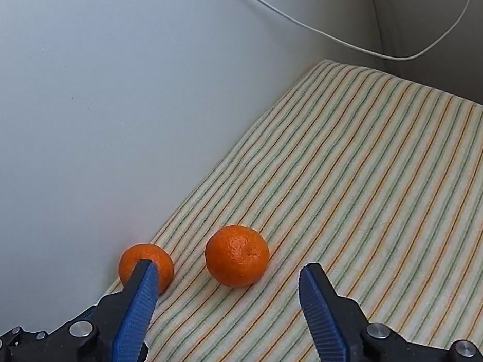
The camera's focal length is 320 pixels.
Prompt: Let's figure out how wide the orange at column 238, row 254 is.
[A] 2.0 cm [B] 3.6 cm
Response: [B]

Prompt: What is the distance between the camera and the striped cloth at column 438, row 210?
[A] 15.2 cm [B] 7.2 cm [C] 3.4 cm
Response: [A]

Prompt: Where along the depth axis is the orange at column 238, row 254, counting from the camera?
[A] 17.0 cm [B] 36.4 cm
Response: [A]

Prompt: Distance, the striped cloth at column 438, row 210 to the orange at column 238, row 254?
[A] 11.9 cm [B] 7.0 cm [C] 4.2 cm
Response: [A]

